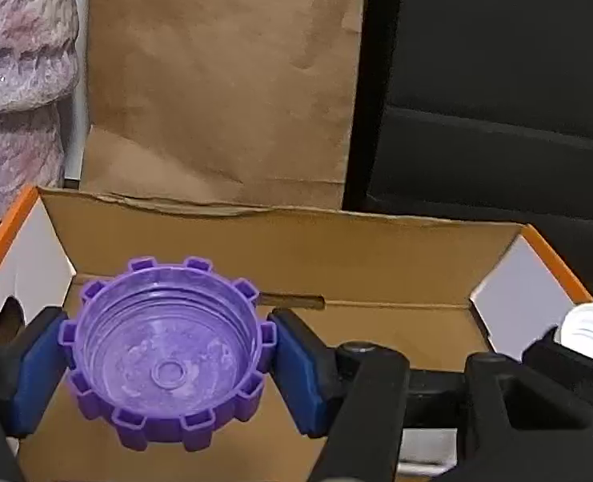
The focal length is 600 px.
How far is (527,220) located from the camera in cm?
44.6

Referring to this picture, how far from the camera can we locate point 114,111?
0.454 m

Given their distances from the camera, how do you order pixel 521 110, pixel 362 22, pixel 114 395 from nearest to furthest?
1. pixel 114 395
2. pixel 521 110
3. pixel 362 22

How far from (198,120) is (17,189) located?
0.497 ft

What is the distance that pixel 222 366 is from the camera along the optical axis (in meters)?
0.146

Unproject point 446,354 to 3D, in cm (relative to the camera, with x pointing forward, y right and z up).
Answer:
(38.6, 10.2, -7.6)

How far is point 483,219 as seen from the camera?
443 millimetres

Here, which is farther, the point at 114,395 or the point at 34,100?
the point at 34,100

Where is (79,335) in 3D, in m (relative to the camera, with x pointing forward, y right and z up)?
(0.136, -0.051, -0.024)

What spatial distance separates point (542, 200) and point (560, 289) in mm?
107

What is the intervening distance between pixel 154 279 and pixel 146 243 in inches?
9.06

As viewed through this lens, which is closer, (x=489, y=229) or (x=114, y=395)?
(x=114, y=395)

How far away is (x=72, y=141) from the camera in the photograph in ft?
1.613

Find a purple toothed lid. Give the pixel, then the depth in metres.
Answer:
[164, 351], 0.148 metres

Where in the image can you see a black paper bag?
(526, 24)

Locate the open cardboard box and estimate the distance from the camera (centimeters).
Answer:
(285, 256), 39.3 centimeters

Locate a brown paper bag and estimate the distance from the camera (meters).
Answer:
(220, 48), 0.417 meters

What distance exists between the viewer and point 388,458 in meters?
0.075

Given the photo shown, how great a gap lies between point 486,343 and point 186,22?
316 millimetres

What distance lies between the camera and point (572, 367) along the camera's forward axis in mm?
163

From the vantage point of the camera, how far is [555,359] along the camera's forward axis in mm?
170
